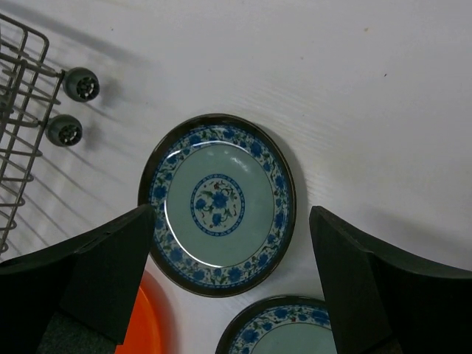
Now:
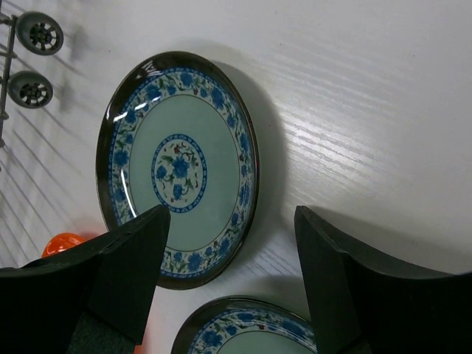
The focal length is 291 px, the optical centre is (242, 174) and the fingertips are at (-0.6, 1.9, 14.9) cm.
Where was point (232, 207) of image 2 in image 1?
[268, 229]
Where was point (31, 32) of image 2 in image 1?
[77, 84]
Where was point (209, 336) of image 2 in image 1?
[248, 334]
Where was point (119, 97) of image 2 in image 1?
[164, 143]
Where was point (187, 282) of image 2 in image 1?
[231, 290]
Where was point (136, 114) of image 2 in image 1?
[177, 157]
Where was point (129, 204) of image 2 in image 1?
[167, 231]
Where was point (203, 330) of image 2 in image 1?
[244, 329]
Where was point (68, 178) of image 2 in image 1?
[91, 209]
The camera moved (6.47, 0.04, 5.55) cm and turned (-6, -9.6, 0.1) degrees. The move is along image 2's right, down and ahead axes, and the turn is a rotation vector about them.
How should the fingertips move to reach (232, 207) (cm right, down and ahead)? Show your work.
In image 1: (268, 229)
Lens distortion: small
With the camera's turn undone = (268, 229) rotated by (6, 9.6, -0.1) degrees = (318, 199)
Disparity in x = 318 - 232 = 86 px
Pixels from centre = 318 - 242 = 76 px
Depth = (focal length * move right - pixels from centre * move ahead) / disparity = (291 * 6.47 - 76 * 5.55) / 86 = (1882.77 - 421.8) / 86 = 1460.97 / 86 = 17.0 cm
Right of the camera = (x - centre x) * depth / focal length = (232 - 242) * 17.0 / 291 = -0.6 cm
Down from the camera = (y - centre y) * depth / focal length = (207 - 174) * 17.0 / 291 = 1.9 cm
Offset = (right, down, depth) - fingertips = (-0.6, 1.9, 17.0) - (-0.6, 1.9, 14.9) = (0.0, 0.0, 2.1) cm
Between the fingers? maybe
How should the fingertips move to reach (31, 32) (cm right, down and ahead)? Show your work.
In image 1: (77, 84)
Lens distortion: small
With the camera's turn undone = (77, 84) rotated by (6, 9.6, -0.1) degrees = (132, 58)
Disparity in x = 132 - 31 = 101 px
Pixels from centre = 132 - 242 = -110 px
Depth = (focal length * move right - pixels from centre * move ahead) / disparity = (291 * 6.47 - (-110) * 5.55) / 101 = (1882.77 - (-610.5)) / 101 = 2493.27 / 101 = 24.7 cm
Right of the camera ~ -18.2 cm
Down from the camera ~ -12.3 cm
Offset = (right, down, depth) - fingertips = (-18.2, -12.3, 24.7) - (-0.6, 1.9, 14.9) = (-17.6, -14.2, 9.8) cm
Between the fingers? no
